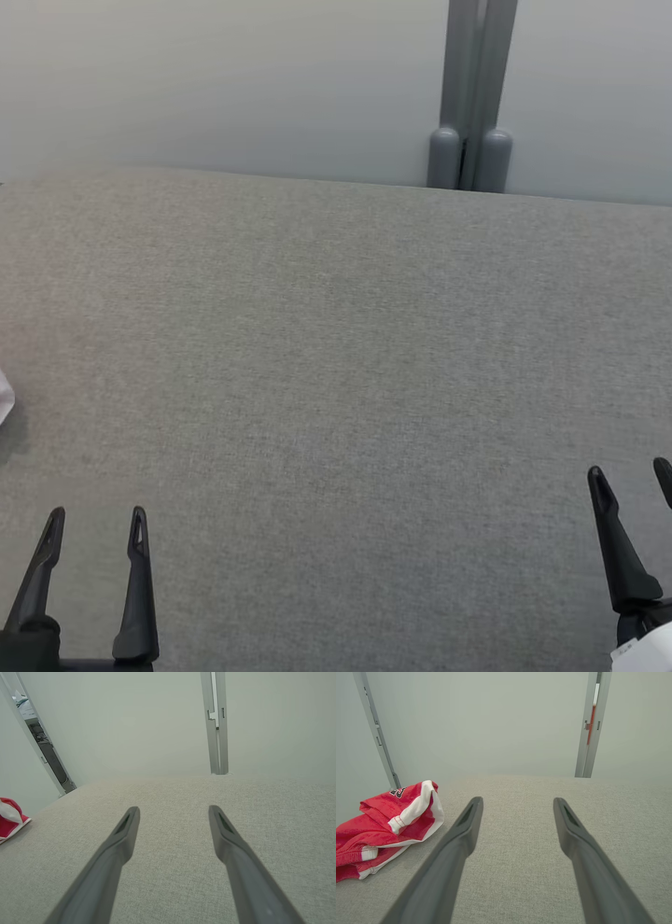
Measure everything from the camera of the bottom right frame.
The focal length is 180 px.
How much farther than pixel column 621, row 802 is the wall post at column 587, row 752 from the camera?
40.0 cm
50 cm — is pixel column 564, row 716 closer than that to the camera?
nope
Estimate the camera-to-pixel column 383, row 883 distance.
25.8 cm
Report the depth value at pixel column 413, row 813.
26.1 cm
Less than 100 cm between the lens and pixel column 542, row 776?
yep
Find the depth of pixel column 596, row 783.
47.2 cm
